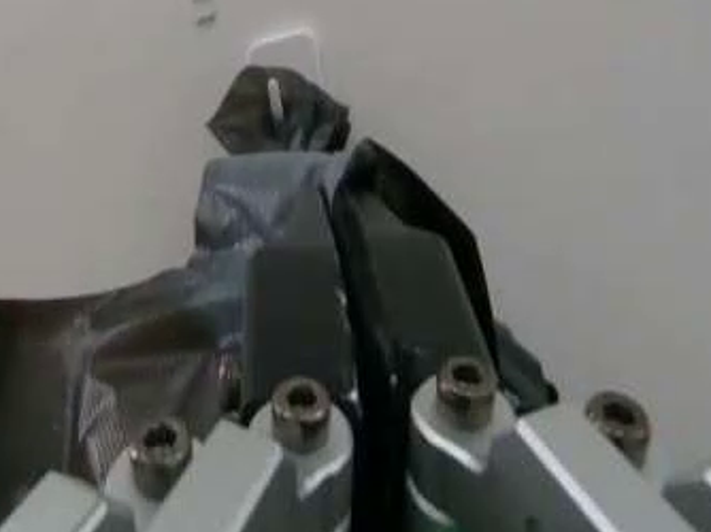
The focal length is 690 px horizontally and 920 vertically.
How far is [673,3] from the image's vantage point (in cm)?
44.4

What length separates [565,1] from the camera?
0.453 m

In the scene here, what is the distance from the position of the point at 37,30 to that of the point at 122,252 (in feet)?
0.497

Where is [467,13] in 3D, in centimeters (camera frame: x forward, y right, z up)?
(46.3, 7.2, 12.5)

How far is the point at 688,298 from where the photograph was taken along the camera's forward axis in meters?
0.457

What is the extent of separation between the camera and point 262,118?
0.447 m

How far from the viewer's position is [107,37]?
19.92 inches

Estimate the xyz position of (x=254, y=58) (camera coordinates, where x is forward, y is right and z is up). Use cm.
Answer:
(48.9, -7.4, 11.2)

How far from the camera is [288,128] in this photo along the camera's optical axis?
0.439 metres

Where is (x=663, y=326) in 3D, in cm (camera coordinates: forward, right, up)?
(46.1, 18.9, -2.7)

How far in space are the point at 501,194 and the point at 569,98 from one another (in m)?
0.061

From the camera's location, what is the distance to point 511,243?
0.471 m

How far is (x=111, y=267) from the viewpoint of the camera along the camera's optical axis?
0.520 meters

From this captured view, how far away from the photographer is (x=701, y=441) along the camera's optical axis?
1.518 feet
